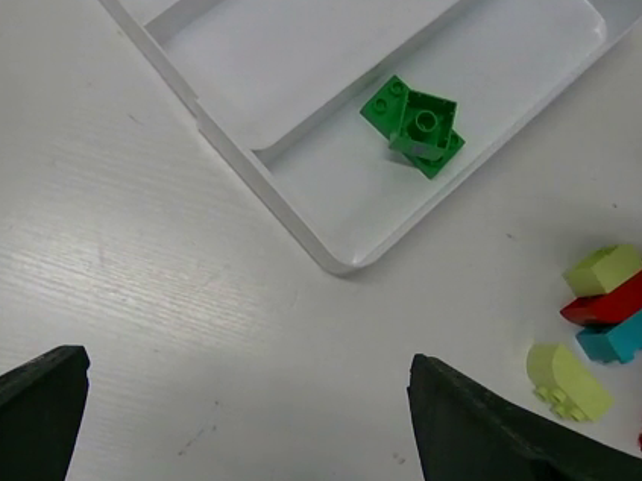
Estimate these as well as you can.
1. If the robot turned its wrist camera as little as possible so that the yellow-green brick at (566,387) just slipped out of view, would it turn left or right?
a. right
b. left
b
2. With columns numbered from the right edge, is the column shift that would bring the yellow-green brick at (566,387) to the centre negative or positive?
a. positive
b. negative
a
